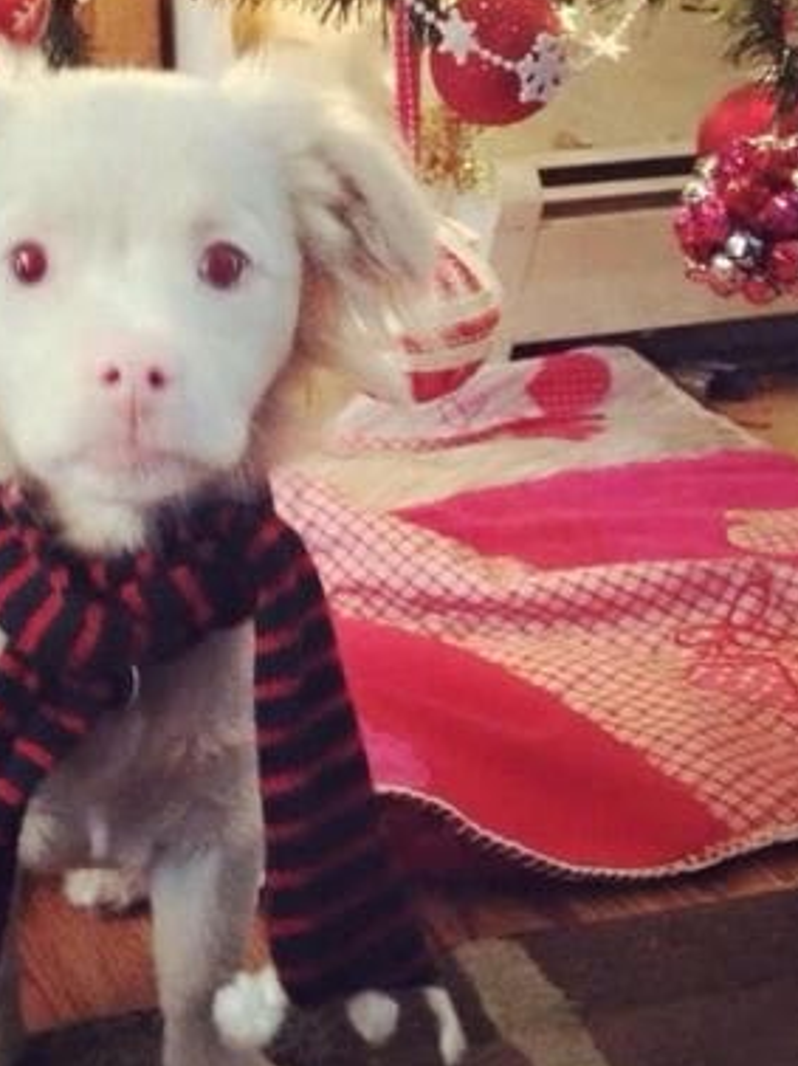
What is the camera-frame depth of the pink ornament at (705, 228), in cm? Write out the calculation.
Edge pixels: (701, 202), (701, 262)
Physical size across the line of sight ≈ 4.8 cm
Size in pixels = 262 - 202 = 60 px
Focal length ≈ 1530 px
Depth = focal length * physical size / size in pixels = 1530 * 4.8 / 60 = 122.4 cm
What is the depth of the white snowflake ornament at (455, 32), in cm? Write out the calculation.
Edge pixels: (457, 9), (457, 64)
Physical size across the line of sight ≈ 4.0 cm
Size in pixels = 64 - 9 = 55 px
Depth = focal length * physical size / size in pixels = 1530 * 4.0 / 55 = 111.3 cm
